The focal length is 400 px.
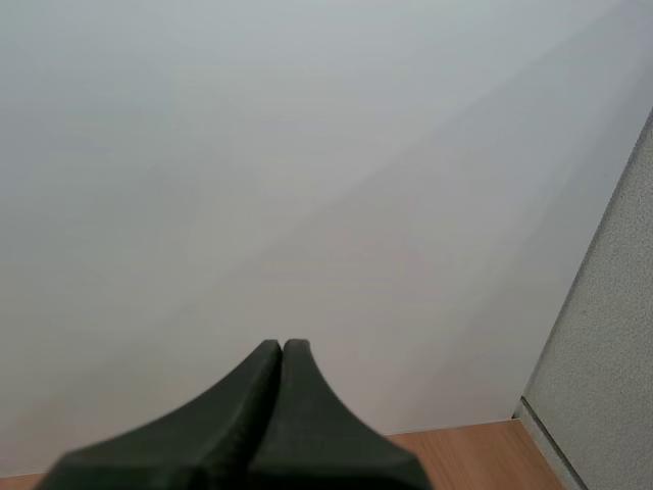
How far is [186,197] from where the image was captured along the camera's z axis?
36.5cm

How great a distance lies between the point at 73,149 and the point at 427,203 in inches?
12.93

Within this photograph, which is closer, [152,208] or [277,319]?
[152,208]

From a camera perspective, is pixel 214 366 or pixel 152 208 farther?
pixel 214 366

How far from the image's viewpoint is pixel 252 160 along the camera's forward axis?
1.175 feet

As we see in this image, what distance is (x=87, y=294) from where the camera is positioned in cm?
39.9

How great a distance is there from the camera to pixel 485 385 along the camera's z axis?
59.1 cm

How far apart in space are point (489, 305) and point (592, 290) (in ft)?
0.41

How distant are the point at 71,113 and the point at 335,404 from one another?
34.3 centimetres

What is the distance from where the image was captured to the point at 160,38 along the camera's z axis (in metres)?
0.30

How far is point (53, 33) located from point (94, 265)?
0.663ft

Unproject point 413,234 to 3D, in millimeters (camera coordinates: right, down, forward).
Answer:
(92, -16, 430)

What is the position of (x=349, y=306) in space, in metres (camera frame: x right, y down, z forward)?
(0.024, 0.068, 0.466)

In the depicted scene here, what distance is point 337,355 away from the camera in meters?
0.51

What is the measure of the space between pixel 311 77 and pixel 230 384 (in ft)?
0.99

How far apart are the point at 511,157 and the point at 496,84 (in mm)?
79

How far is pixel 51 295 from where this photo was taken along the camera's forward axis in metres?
0.39

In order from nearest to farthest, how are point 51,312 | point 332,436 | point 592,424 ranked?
1. point 332,436
2. point 51,312
3. point 592,424

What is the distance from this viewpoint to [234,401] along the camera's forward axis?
74mm

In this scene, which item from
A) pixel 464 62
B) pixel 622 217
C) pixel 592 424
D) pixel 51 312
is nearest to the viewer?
pixel 464 62

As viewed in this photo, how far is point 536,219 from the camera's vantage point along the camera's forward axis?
44.8cm

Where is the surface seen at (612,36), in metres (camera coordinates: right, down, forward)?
(0.257, -0.193, 0.355)

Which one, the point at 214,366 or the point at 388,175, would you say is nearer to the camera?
the point at 388,175
